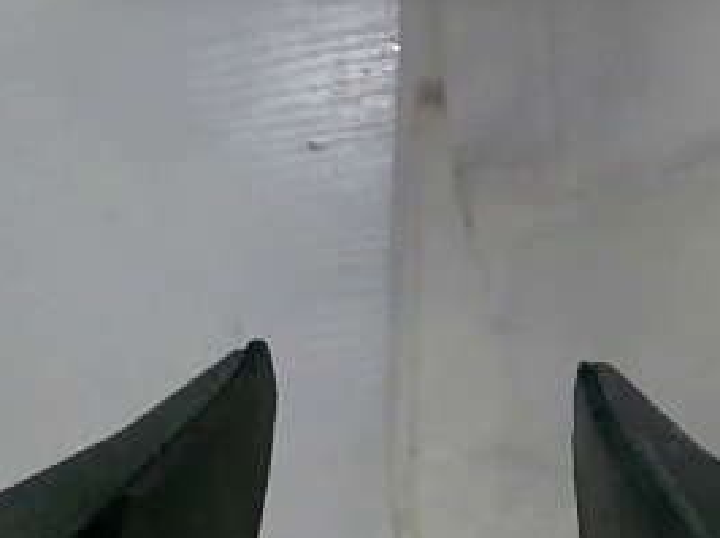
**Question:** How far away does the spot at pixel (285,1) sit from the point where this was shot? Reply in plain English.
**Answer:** Looking through the camera, the spot at pixel (285,1) is about 8.7in away.

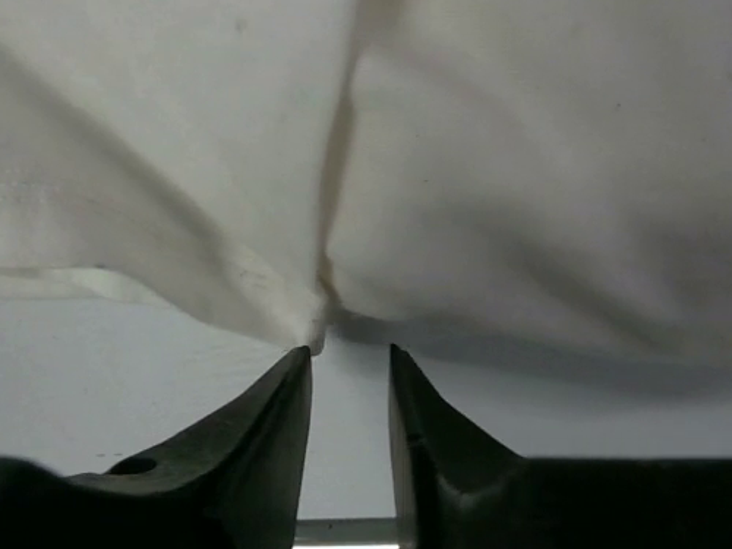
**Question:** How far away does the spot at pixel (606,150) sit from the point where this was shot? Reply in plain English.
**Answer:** Looking through the camera, the spot at pixel (606,150) is about 4.2in away.

